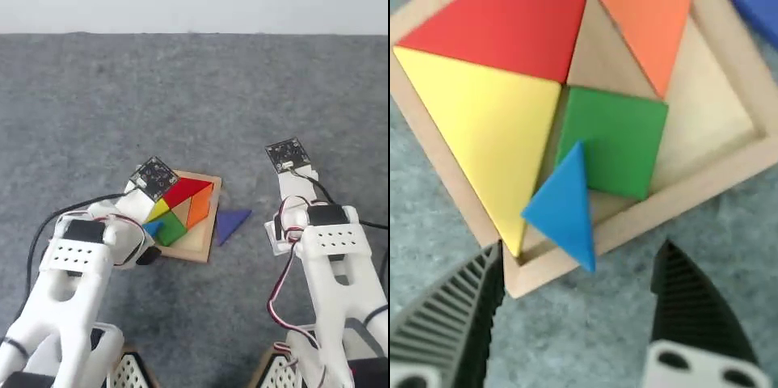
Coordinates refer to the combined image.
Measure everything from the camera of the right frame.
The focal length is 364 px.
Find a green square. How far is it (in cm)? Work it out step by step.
Location: (622, 141)
Edge pixels: (560, 131), (657, 152)
Span in the image = √((657 - 560)² + (152 - 131)²) = 99 px
True span ≈ 3.5 cm
Depth = focal length × true span / span in the image = 364 × 3.5 / 99 = 12.9 cm
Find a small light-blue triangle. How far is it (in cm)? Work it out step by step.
Location: (565, 210)
Edge pixels: (522, 212), (589, 205)
Span in the image = √((589 - 522)² + (212 - 205)²) = 67 px
True span ≈ 2.4 cm
Depth = focal length × true span / span in the image = 364 × 2.4 / 67 = 13.0 cm
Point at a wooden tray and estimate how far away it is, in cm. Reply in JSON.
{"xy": [691, 181], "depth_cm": 13.0}
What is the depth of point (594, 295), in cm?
14.5
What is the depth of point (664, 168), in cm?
13.1
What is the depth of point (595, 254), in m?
0.141
